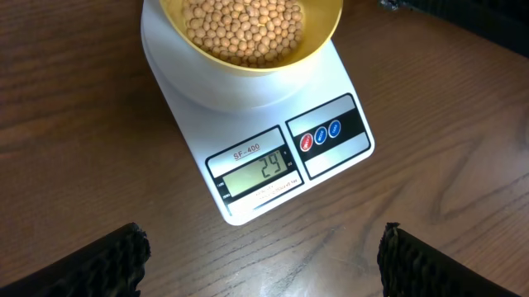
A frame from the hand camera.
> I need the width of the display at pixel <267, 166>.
1.8 centimetres
